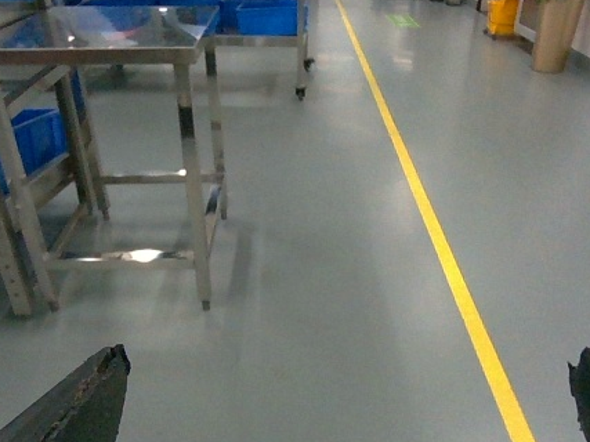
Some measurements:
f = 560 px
[request] Work out how far point (61, 138) is from the camera's viewpoint.
[reply] About 2.17m.
[request] Point (46, 279) is how far from point (252, 321)?
[reply] It comes to 0.61m.
[request] Let me check the distance from point (89, 209) to point (61, 138).
[reply] Roughly 0.30m in a straight line.
[request] Not the pixel distance, the real one: how far is point (458, 321) from point (28, 328)?
[reply] It's about 1.27m.
[request] Where along the depth axis is point (252, 321), counting from the camera?
[reply] About 1.64m.
[request] How far back from the lens is point (2, 173)?
[reply] About 1.55m from the camera.
[request] What's the depth of point (458, 321) in this frame?
[reply] 1.64m from the camera.
